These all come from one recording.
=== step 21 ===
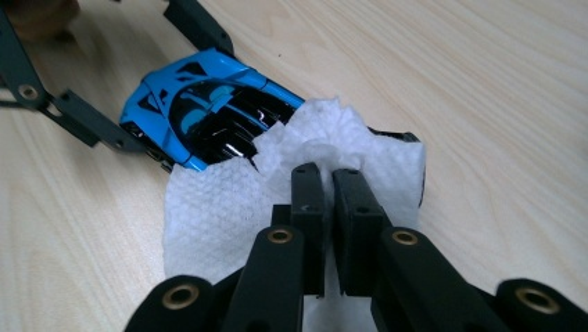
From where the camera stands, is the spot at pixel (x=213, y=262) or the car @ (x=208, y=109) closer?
the spot at pixel (x=213, y=262)

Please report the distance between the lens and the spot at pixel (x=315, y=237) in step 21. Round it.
7 cm

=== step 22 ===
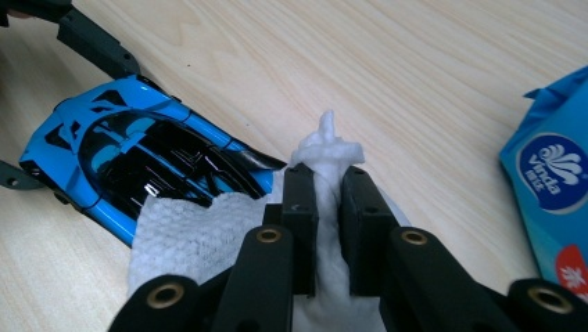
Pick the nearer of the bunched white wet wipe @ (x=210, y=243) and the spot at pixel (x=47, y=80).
the bunched white wet wipe @ (x=210, y=243)

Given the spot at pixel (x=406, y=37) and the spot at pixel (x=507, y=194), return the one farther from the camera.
the spot at pixel (x=406, y=37)

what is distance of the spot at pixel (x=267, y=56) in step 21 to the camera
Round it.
19 cm

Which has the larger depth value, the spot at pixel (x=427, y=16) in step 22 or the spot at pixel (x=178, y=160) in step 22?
the spot at pixel (x=427, y=16) in step 22

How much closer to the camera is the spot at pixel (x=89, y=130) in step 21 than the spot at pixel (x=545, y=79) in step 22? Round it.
7 cm

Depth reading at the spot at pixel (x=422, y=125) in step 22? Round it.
18 cm

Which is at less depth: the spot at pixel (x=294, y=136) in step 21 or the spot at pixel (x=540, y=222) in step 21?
the spot at pixel (x=294, y=136) in step 21

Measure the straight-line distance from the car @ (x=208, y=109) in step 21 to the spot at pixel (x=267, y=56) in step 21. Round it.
7 cm

